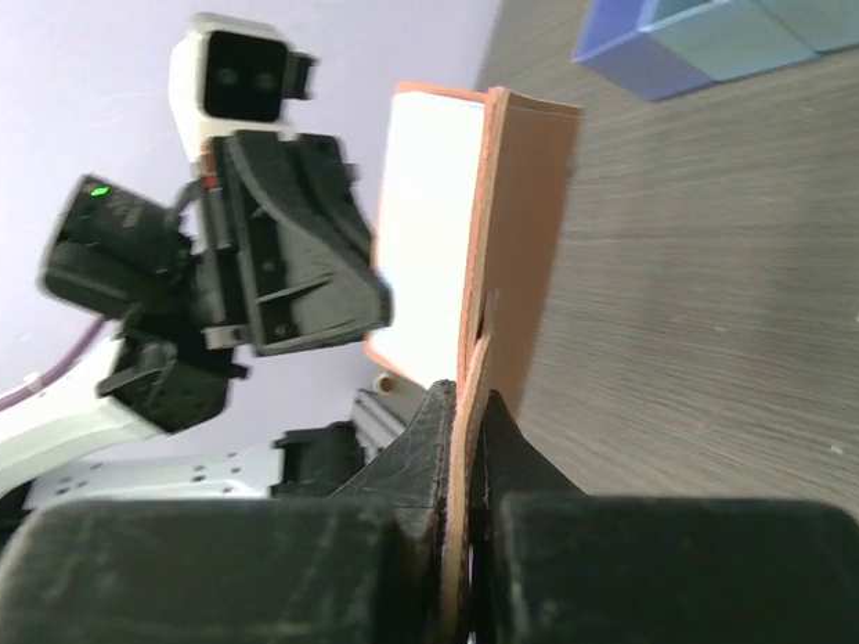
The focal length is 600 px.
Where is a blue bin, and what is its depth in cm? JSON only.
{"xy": [728, 38], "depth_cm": 33.4}
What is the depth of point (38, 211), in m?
0.651
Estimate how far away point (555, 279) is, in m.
0.488
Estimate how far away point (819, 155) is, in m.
0.308
